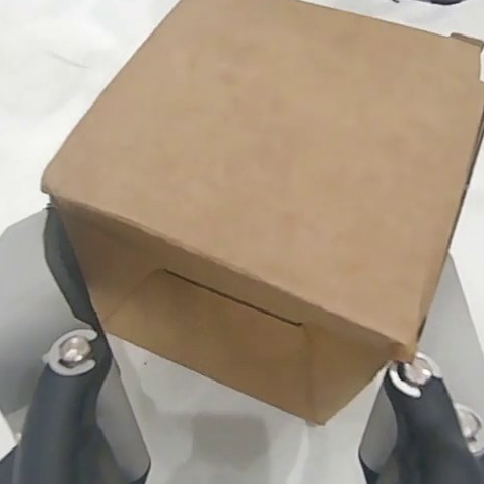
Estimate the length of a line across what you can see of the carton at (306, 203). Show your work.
Physical size ≈ 8.3 cm
Edges: (73, 129), (448, 249)
Apparent size = √((448 - 73)² + (249 - 129)²) = 394 px
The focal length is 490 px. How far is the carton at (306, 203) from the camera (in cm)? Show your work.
Depth = focal length × physical size / apparent size = 490 × 8.3 / 394 = 10.3 cm
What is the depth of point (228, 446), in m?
0.149
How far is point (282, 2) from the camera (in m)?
0.125
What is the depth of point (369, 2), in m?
0.281
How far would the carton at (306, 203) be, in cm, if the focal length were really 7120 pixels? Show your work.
Depth = focal length × physical size / apparent size = 7120 × 8.3 / 394 = 150.0 cm
